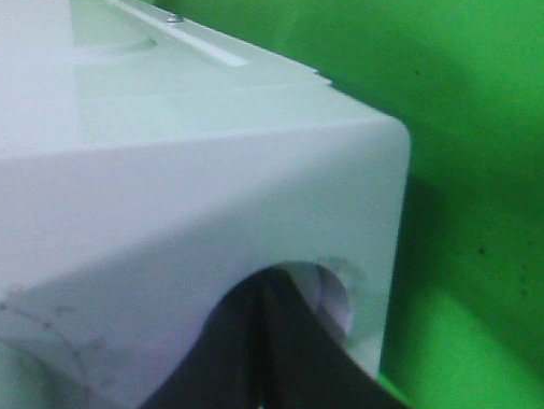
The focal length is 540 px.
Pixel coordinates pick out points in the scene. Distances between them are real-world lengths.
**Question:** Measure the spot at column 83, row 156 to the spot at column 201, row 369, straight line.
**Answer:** roughly 0.037 m

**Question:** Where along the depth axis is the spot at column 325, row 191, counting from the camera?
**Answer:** roughly 0.106 m

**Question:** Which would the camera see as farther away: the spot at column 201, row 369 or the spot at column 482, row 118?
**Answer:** the spot at column 482, row 118

